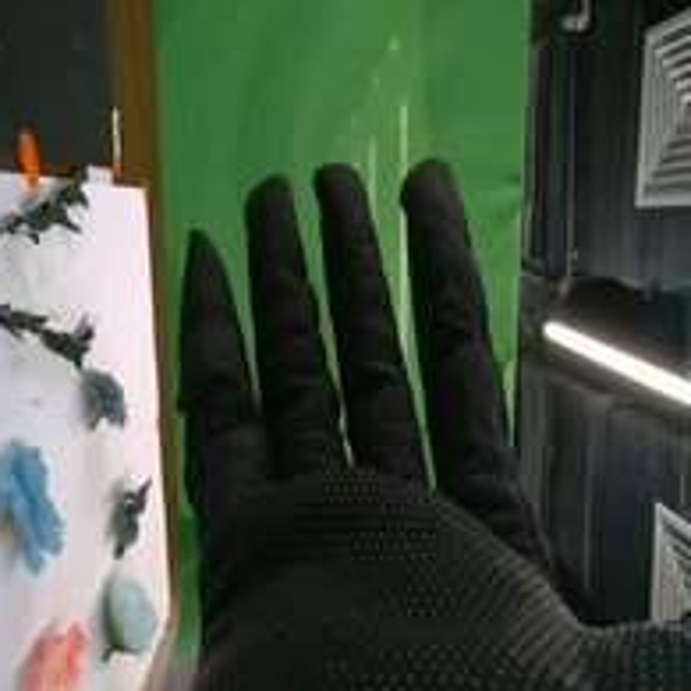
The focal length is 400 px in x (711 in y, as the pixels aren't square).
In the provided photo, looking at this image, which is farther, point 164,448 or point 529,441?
point 529,441

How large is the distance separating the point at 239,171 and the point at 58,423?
103.9cm

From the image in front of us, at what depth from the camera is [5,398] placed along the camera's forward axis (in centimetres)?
24.0

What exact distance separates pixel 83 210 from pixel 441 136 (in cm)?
117.3

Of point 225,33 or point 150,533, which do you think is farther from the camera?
point 225,33

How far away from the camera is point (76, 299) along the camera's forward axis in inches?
12.05

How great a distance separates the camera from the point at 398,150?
1304mm

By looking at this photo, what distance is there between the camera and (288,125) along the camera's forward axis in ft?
4.19

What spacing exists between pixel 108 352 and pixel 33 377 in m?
0.09

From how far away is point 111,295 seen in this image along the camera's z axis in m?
0.36

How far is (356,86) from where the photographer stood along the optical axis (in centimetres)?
129.7

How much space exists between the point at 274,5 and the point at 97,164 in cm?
108.5

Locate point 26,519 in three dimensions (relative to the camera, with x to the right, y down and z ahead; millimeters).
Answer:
(-197, 60, 251)

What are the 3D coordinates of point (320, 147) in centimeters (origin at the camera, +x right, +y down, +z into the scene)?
(-8.0, -36.0, 128.6)

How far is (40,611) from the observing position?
27.5cm

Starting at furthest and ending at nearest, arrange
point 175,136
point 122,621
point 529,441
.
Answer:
1. point 529,441
2. point 175,136
3. point 122,621

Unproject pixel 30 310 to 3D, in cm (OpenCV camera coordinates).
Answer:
(-20.2, -1.3, 25.8)

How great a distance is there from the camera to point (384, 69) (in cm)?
130.3

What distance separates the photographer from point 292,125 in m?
1.28

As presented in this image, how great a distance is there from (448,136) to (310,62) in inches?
18.65

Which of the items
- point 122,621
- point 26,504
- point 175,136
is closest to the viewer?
point 26,504

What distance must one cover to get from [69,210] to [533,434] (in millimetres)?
2643

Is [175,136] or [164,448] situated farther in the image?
[175,136]
